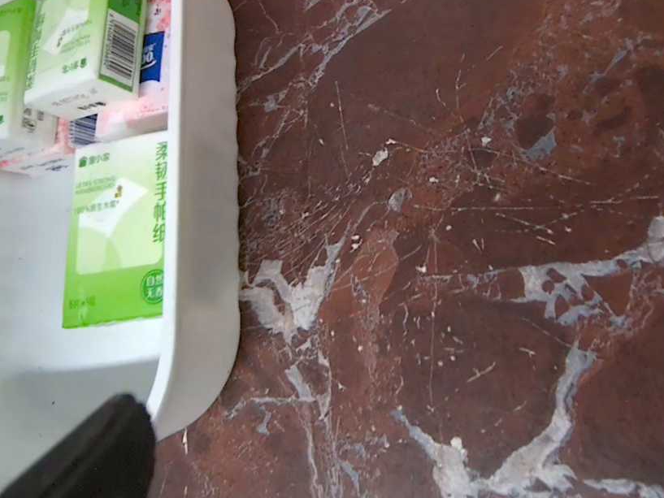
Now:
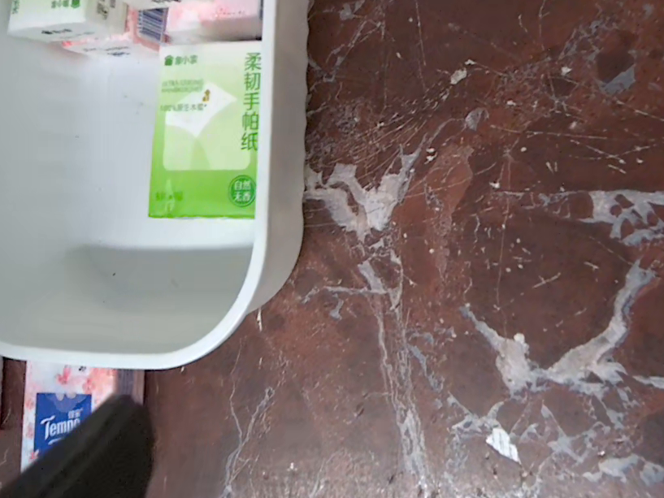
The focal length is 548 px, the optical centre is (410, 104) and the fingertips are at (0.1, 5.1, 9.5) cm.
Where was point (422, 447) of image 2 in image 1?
out of view
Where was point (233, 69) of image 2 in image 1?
[144, 161]
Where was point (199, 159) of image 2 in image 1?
[111, 259]
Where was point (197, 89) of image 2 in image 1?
[109, 187]
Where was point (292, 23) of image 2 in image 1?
[214, 114]
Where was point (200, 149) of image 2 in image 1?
[112, 248]
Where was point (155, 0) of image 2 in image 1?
[81, 107]
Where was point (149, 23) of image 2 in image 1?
[80, 132]
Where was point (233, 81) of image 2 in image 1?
[144, 173]
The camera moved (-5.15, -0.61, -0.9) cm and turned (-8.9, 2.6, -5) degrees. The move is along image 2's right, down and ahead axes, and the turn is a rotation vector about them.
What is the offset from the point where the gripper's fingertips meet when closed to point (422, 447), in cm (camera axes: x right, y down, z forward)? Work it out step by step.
In image 1: out of view, so can't triangulate
Depth: about 25.4 cm
Right of the camera: about 0.5 cm
Down from the camera: about 14.8 cm
From the fingertips = (right, down, depth) - fingertips = (0.5, 14.8, 25.4) - (0.1, 5.1, 9.5) = (0.4, 9.7, 15.9) cm
If I closed now, would that point be between the fingertips? no
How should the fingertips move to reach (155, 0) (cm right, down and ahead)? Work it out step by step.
In image 1: (81, 107)
Lens distortion: small
With the camera's turn undone = (81, 107) rotated by (8.9, -2.6, 5) degrees = (45, -11)
Disparity in x = 45 - 155 = -110 px
Pixels from centre = 45 - 410 = -365 px
Depth = (focal length * move right - pixels from centre * move ahead) / disparity = (548 * (-5.15) - (-365) * (-0.9)) / (-110) = (-2822.2 - 328.5) / (-110) = -3150.7 / (-110) = 28.6 cm
Right of the camera: about -13.3 cm
Down from the camera: about -5.1 cm
From the fingertips = (right, down, depth) - fingertips = (-13.3, -5.1, 28.6) - (0.1, 5.1, 9.5) = (-13.4, -10.2, 19.1) cm
If I closed now, would that point be between the fingertips? no
